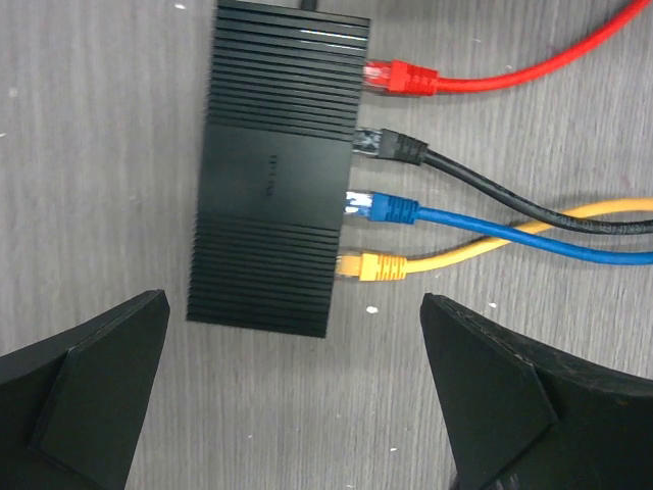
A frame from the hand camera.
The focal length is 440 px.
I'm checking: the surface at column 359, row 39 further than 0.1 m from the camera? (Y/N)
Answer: Y
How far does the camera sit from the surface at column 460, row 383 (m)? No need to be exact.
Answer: 0.12
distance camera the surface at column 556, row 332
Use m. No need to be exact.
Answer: 0.24
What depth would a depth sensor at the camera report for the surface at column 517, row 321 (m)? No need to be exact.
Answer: 0.23
